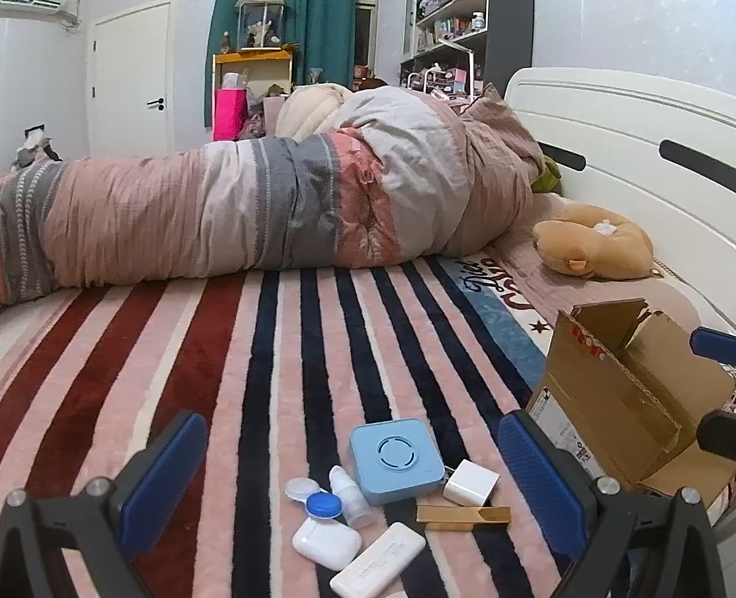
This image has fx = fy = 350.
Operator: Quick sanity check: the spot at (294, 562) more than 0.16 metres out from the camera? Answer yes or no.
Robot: Yes.
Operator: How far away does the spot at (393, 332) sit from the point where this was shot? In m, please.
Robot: About 0.528 metres from the camera.
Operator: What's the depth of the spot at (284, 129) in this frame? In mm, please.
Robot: 1784 millimetres.
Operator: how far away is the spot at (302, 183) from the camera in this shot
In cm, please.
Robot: 58.8 centimetres or so.
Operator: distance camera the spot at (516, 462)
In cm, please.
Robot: 9.5 centimetres from the camera.
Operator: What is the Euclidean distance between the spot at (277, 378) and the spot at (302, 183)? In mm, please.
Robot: I'd say 349 millimetres.
